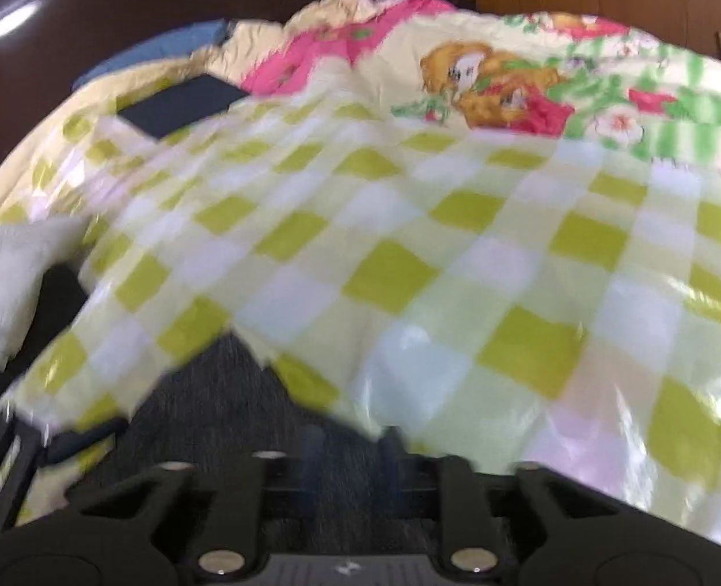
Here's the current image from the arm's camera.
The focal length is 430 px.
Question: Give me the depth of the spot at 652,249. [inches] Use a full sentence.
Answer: Looking through the camera, the spot at 652,249 is about 10.3 inches away.

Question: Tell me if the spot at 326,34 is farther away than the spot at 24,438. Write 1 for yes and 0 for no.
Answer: 1

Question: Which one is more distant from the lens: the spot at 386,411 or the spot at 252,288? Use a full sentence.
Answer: Seen from the camera, of the spot at 386,411 and the spot at 252,288 the further one is the spot at 252,288.

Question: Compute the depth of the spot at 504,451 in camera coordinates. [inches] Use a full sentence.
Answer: The camera's distance to the spot at 504,451 comes out to 7.6 inches.

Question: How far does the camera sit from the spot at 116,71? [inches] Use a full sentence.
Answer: In this image, the depth of the spot at 116,71 is roughly 26.1 inches.

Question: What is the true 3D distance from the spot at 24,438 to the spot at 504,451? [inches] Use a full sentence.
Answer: The Euclidean distance from the spot at 24,438 to the spot at 504,451 measures 9.4 inches.

